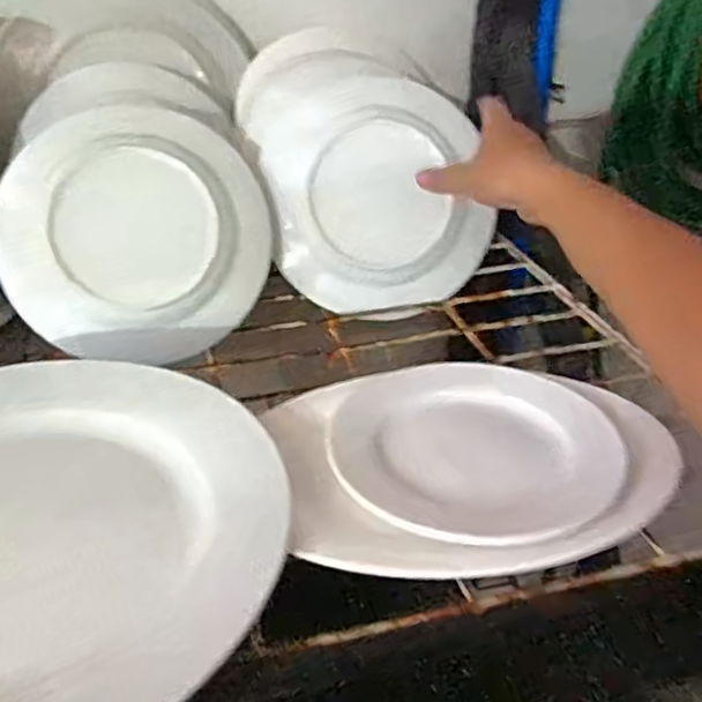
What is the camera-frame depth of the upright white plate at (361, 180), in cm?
58.7
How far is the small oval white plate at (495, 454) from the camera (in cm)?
38.5
